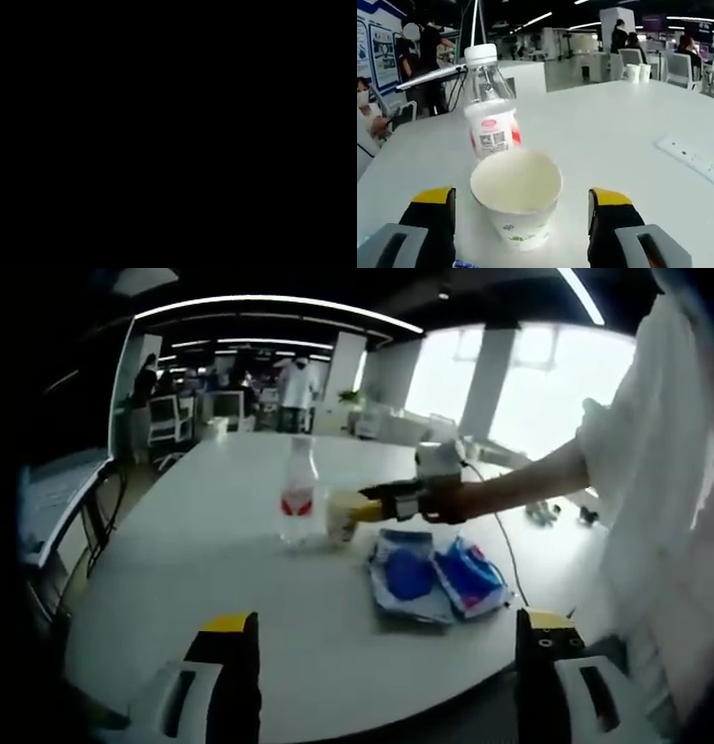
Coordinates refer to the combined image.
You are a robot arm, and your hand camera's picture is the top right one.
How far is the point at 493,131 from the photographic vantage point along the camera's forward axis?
0.531 feet

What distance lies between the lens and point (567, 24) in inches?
172.68

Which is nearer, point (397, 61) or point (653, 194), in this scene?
point (653, 194)

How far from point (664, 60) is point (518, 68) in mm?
2789

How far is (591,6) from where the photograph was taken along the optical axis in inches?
165.19

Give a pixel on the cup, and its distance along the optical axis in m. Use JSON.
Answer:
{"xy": [517, 200], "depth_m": 0.106}

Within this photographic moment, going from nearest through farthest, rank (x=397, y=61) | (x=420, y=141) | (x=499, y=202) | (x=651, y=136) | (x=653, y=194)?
(x=499, y=202)
(x=653, y=194)
(x=651, y=136)
(x=420, y=141)
(x=397, y=61)

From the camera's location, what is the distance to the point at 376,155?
0.966ft

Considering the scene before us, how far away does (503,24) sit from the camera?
4070 mm

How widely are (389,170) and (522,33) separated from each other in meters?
4.991

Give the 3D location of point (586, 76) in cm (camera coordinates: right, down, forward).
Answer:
(144.4, -154.8, 442.3)

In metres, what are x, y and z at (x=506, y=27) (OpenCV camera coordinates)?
(-0.784, -2.979, 4.125)

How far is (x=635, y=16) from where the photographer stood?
387.0 cm

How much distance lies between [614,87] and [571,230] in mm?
648

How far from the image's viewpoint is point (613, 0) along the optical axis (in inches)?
151.27

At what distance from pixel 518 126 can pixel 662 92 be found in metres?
0.603

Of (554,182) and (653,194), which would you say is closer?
(554,182)

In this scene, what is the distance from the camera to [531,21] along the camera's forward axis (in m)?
4.178

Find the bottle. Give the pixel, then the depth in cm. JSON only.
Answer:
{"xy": [488, 114], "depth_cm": 15.5}
